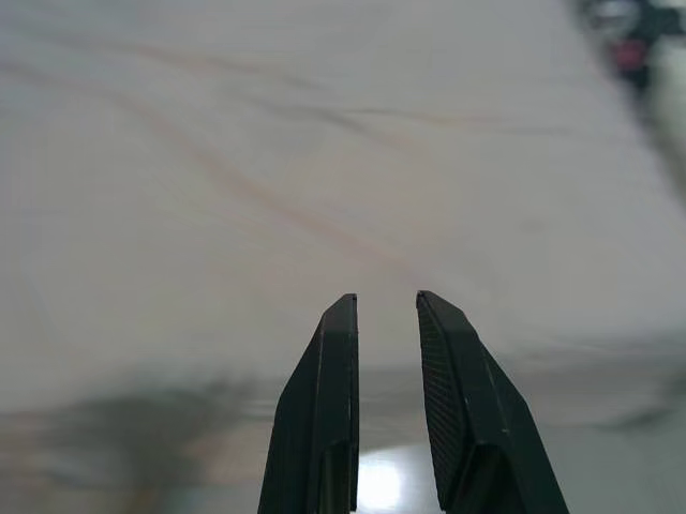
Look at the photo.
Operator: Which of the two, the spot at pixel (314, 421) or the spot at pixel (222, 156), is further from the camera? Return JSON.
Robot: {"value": "spot at pixel (222, 156)"}
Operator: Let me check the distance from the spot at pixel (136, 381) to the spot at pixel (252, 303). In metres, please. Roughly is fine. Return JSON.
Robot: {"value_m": 0.11}
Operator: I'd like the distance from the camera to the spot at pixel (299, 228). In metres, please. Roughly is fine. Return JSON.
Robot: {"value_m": 0.40}
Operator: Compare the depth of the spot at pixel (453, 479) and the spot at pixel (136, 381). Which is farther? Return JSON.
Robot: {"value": "spot at pixel (136, 381)"}
